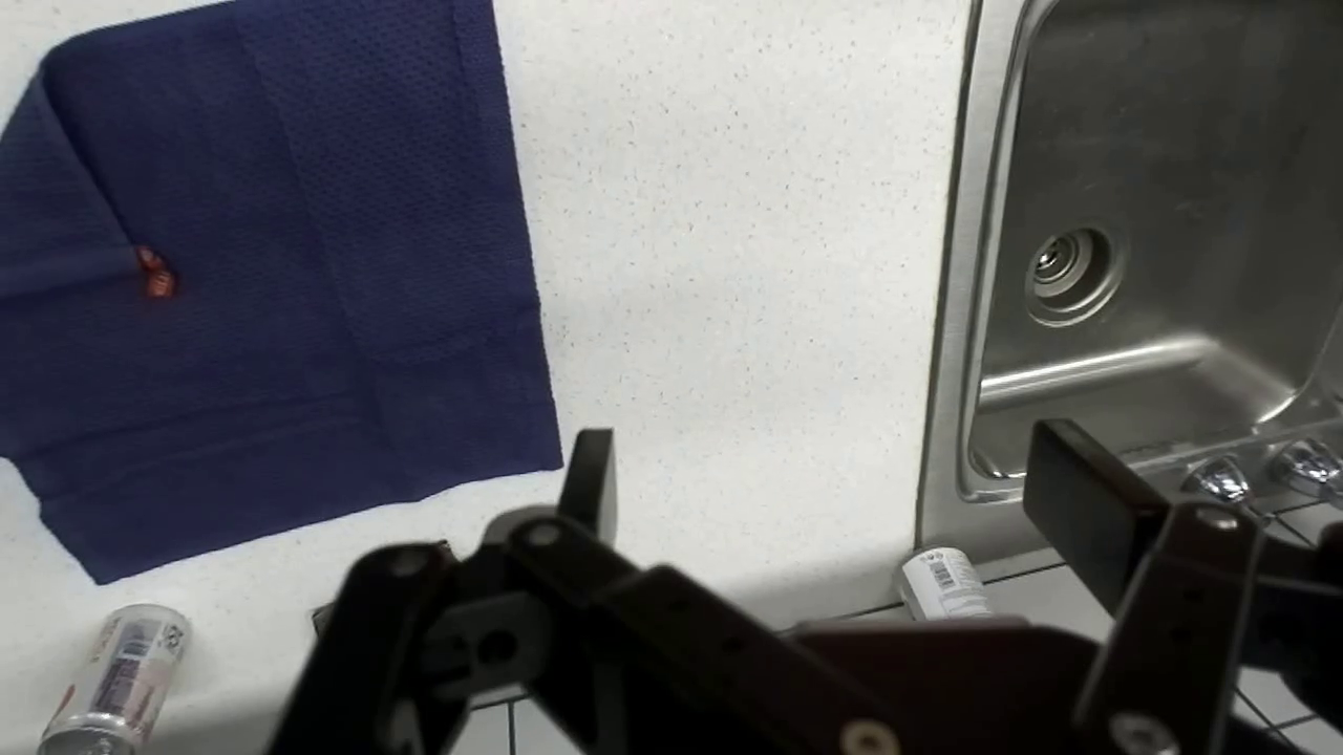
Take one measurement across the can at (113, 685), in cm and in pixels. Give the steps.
Actual size ≈ 5.6 cm
Endpoints: (80, 668), (158, 709)
Size in pixels = √((158 - 80)² + (709 - 668)²) = 88 px
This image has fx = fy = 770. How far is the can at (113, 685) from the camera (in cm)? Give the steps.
Depth = focal length × actual size / size in pixels = 770 × 5.6 / 88 = 49.0 cm
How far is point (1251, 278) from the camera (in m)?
0.785
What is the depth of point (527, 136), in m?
0.463
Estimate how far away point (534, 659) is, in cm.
11.1
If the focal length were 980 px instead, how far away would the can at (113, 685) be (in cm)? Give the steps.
Depth = focal length × actual size / size in pixels = 980 × 5.6 / 88 = 62.4 cm
